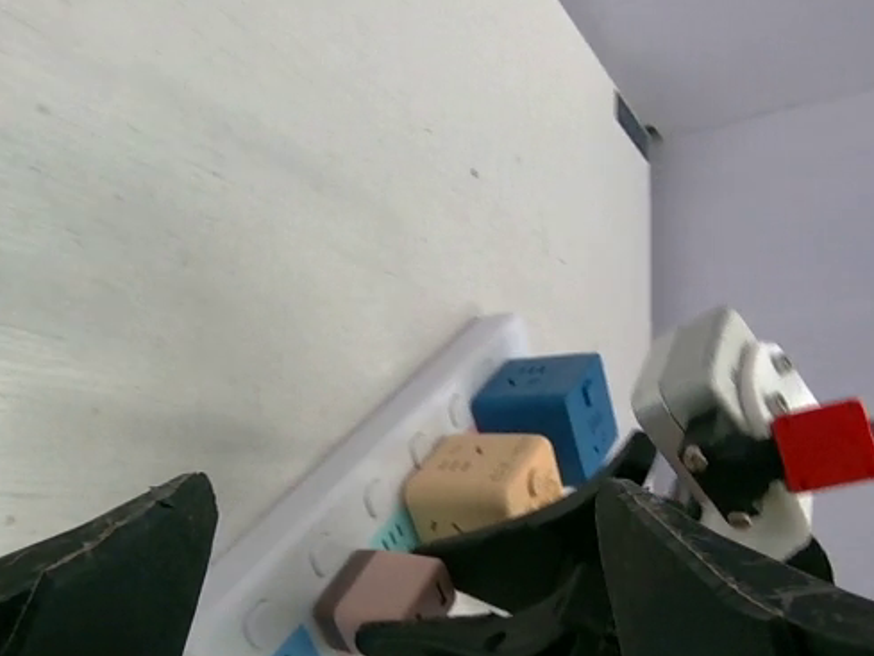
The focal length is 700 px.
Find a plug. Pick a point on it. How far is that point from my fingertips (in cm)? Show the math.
Where the fingertips would meet: at (402, 493), depth ≈ 14.9 cm
Plug: at (379, 585), depth ≈ 28.8 cm
Forward = object depth - fingertip depth = 28.8 - 14.9 = 13.9 cm
Right of the fingertips ≈ -1.4 cm
Down from the fingertips ≈ 5.3 cm
Straight-line distance = √(forward² + right² + down²) = √(13.9² + (-1.4)² + 5.3²) = 14.9 cm
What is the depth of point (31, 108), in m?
0.23
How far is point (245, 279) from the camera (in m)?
0.31
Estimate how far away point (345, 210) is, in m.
0.36
